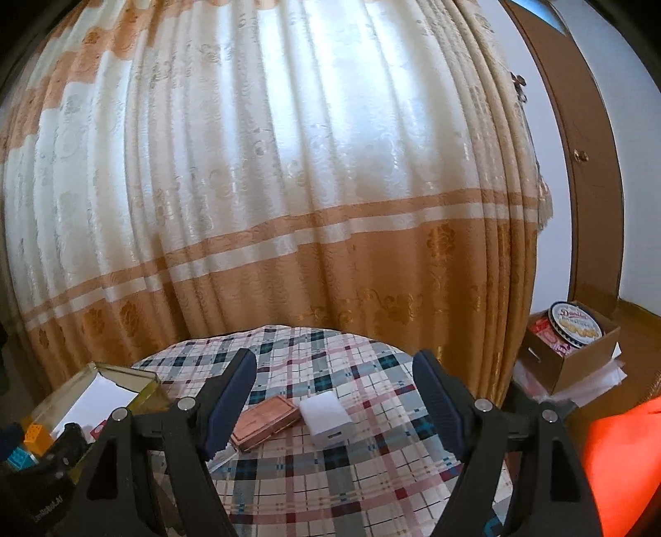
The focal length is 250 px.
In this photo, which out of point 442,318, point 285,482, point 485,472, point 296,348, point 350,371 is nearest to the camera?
point 485,472

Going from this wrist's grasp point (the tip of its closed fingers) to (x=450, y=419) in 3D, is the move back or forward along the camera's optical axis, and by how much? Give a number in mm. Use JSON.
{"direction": "back", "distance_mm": 61}

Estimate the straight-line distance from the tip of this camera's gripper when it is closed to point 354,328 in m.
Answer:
0.401

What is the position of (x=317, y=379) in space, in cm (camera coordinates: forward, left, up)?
(29.0, 1.9, -11.3)

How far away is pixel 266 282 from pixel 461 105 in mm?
566

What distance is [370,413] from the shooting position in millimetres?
218

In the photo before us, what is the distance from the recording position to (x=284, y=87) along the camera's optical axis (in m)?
0.409

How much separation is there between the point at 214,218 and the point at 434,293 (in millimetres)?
534

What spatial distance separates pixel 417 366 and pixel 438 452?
4.59 inches

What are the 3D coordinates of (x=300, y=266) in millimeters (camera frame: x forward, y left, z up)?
(444, 58, 32)

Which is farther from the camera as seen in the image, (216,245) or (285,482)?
(216,245)

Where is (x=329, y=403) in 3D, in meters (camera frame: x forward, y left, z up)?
(0.222, 0.004, -0.112)

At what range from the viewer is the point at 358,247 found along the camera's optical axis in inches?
21.59

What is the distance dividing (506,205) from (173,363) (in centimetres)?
76.9

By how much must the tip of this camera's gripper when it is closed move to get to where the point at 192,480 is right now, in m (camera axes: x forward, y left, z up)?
(-0.089, 0.036, -0.011)

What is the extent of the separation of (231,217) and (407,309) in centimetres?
43.6

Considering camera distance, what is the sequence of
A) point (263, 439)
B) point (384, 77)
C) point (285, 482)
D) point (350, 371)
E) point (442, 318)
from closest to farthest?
1. point (285, 482)
2. point (263, 439)
3. point (350, 371)
4. point (384, 77)
5. point (442, 318)

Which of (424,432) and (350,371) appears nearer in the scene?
(424,432)

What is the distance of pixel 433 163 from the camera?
52.2 cm

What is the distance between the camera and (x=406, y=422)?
0.637 ft

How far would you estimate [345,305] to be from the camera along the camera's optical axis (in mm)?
506

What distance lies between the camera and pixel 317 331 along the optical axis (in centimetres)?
39.6

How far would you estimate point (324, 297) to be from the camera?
525mm

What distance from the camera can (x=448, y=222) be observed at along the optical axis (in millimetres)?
560

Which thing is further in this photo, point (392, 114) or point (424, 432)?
point (392, 114)

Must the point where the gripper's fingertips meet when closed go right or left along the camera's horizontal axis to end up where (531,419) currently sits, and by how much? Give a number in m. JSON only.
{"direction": "right", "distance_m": 0.068}

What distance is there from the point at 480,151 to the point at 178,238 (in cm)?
66.5
